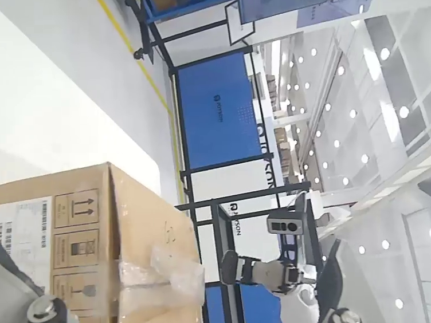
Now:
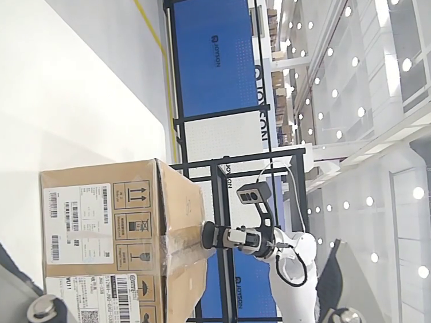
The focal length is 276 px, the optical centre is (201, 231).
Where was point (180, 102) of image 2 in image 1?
[186, 155]
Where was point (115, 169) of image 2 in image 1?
[59, 178]
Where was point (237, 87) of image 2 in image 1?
[240, 140]
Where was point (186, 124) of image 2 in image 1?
[193, 175]
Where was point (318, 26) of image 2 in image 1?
[315, 85]
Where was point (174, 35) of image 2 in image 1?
[179, 97]
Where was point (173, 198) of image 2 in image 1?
[141, 217]
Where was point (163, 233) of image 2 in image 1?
[115, 256]
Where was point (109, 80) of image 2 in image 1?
[89, 109]
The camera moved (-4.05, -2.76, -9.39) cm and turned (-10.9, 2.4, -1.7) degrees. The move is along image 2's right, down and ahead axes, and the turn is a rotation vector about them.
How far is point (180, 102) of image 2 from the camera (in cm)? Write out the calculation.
In image 1: (186, 155)
Lens distortion: small
Without the rotation = (186, 155) rotated by (10.9, -2.4, 1.7) degrees = (176, 94)
Shift in y = 94 − 102 = -8 px, too small to triangulate
Depth ≈ 336.1 cm
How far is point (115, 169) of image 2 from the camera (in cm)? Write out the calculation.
In image 1: (59, 178)
Lens distortion: small
Without the rotation = (59, 178) rotated by (10.9, -2.4, 1.7) degrees = (38, 114)
Shift in x = 38 − 115 = -77 px
Pixels from centre = 38 − 201 = -163 px
Depth = (focal length × move right − pixels from centre × move ahead) ÷ shift = (276 × (-4.05) − (-163) × (-9.39)) ÷ (-77) = (-1117.8 − 1530.57) ÷ (-77) = -2648.37 ÷ (-77) = 34.4 cm
